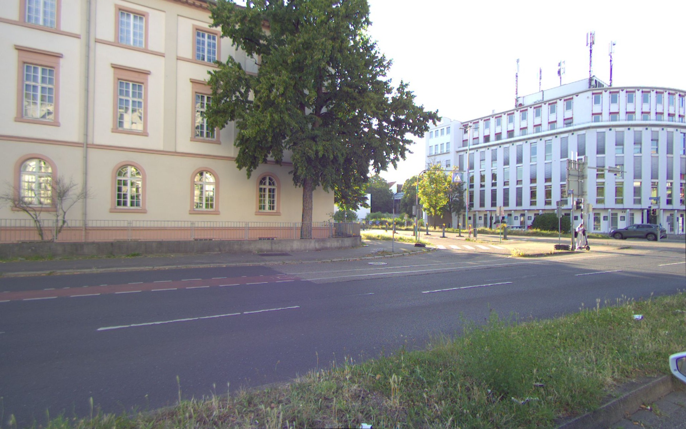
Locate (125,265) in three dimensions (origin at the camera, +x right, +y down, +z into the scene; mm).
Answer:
(-7080, 1503, 11336)

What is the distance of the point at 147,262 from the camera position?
11.9 m

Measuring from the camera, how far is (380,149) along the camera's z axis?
18.1 metres

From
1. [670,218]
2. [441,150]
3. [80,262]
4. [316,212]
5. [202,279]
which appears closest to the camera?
[202,279]

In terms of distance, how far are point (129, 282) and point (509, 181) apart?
65.0 meters

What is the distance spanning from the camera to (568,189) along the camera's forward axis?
21.3 meters

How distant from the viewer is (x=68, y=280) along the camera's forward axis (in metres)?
8.99

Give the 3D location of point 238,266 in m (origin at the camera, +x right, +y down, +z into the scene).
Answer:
(-3.63, 1.62, 11.87)

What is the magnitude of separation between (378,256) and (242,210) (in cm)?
866

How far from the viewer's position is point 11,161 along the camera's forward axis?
15360 mm

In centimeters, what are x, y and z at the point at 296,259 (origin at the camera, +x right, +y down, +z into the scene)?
(-200, 163, 1426)

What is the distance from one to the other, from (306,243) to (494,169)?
187ft

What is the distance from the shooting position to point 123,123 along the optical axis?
58.0 ft

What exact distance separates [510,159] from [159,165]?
59953 mm

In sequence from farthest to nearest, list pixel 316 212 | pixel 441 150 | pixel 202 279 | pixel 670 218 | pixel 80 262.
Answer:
pixel 441 150, pixel 670 218, pixel 316 212, pixel 80 262, pixel 202 279

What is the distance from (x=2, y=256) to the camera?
39.7ft

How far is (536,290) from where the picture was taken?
7.66m

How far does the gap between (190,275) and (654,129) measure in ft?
219

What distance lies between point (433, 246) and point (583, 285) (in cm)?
1553

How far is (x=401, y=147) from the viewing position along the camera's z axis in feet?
61.8

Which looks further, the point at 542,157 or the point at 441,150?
the point at 441,150

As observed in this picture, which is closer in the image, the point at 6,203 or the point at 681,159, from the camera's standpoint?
the point at 6,203
